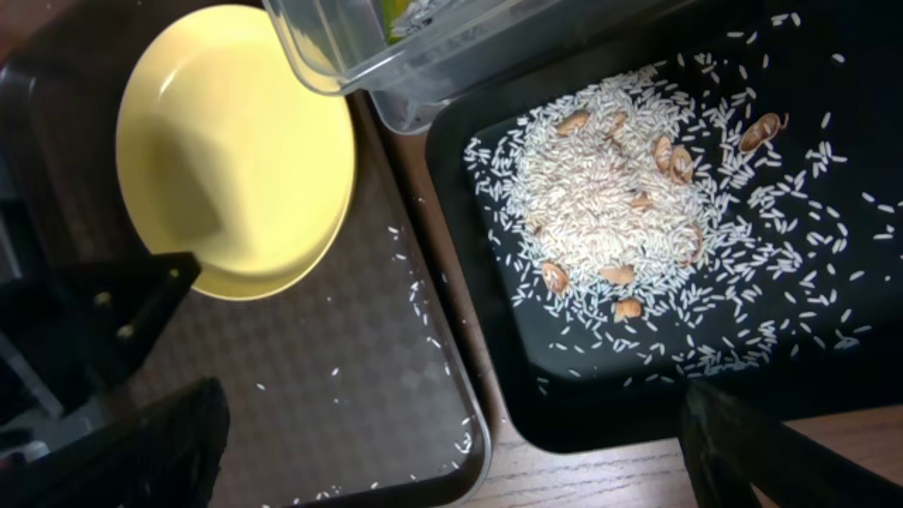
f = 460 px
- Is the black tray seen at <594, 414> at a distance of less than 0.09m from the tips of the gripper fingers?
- No.
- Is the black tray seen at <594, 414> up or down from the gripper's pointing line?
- Down.
